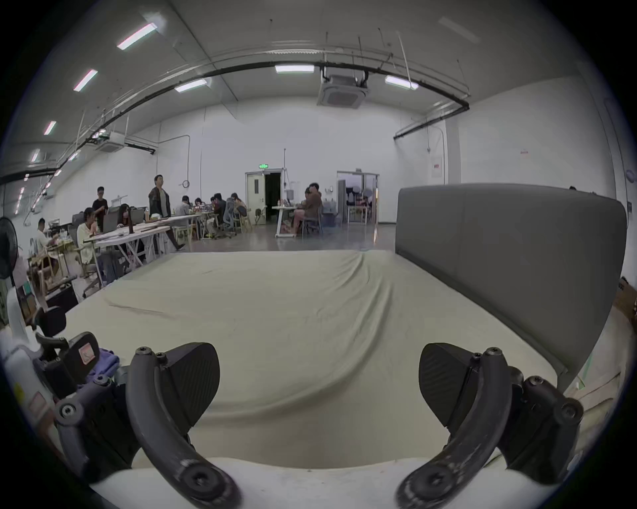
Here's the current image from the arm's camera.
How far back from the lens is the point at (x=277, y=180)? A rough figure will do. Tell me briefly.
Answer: Around 675 cm.
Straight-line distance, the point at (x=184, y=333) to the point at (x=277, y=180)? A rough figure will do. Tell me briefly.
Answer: That's roughly 709 cm.
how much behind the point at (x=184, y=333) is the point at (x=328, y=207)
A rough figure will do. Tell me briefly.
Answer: Depth difference is 618 cm.
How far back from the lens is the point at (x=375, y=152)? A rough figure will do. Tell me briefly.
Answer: About 661 cm from the camera.
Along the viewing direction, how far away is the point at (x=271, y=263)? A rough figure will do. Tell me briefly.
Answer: Depth: 115 cm.
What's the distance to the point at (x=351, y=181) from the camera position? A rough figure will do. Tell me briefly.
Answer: The point at (x=351, y=181) sits about 701 cm away.
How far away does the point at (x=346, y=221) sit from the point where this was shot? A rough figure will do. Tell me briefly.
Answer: Depth: 735 cm.
